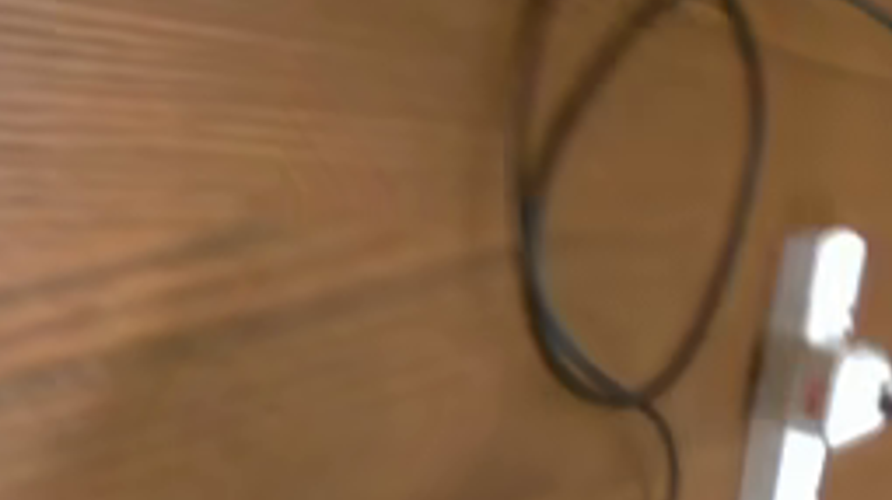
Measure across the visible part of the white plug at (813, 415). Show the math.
Actual span ≈ 6.7 cm
Edge pixels: (752, 405), (879, 427)
Span in pixels = √((879 − 752)² + (427 − 405)²) = 129 px
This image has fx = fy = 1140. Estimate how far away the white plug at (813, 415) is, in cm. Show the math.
Depth = focal length × actual span ÷ span in pixels = 1140 × 6.7 ÷ 129 = 59.2 cm
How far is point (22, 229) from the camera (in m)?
0.276
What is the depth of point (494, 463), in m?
0.450
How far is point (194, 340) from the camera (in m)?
0.323
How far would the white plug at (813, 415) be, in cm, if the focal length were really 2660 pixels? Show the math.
Depth = focal length × actual span ÷ span in pixels = 2660 × 6.7 ÷ 129 = 138.2 cm
